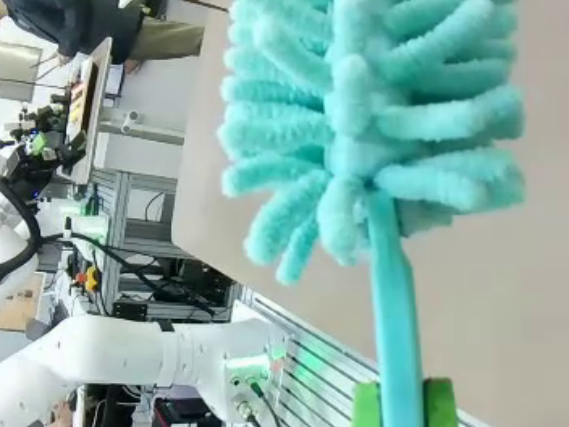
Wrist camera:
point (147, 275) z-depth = 2653 millimetres.
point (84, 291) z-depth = 2449 millimetres.
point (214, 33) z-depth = 1080 millimetres.
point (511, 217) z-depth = 432 millimetres.
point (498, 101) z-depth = 132 millimetres.
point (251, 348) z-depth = 999 millimetres.
